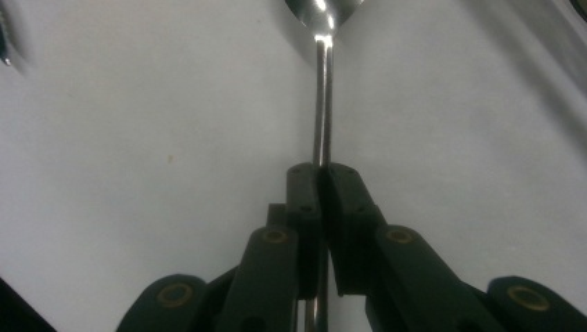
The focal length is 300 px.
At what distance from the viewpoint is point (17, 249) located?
12.9 cm

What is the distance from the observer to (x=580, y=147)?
11.2 cm

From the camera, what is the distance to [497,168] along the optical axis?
115 millimetres

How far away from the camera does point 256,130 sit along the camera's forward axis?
118mm

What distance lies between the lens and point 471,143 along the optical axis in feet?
0.375

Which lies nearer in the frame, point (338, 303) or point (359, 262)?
point (359, 262)

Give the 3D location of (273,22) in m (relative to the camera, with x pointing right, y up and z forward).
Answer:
(-0.007, 0.054, 0.113)

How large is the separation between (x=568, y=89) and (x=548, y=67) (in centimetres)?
1.1

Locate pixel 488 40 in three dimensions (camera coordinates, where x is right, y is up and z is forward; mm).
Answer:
(72, 46, 110)

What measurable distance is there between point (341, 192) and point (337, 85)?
52 mm

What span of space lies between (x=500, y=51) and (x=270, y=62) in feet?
0.279

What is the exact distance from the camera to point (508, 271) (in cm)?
11.9

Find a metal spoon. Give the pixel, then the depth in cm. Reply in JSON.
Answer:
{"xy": [320, 104], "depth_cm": 11.4}

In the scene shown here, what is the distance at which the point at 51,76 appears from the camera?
12.0 centimetres

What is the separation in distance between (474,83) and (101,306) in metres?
0.178

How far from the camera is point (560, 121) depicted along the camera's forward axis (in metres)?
0.111

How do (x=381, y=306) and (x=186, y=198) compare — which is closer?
(x=381, y=306)

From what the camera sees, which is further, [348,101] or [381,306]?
[348,101]
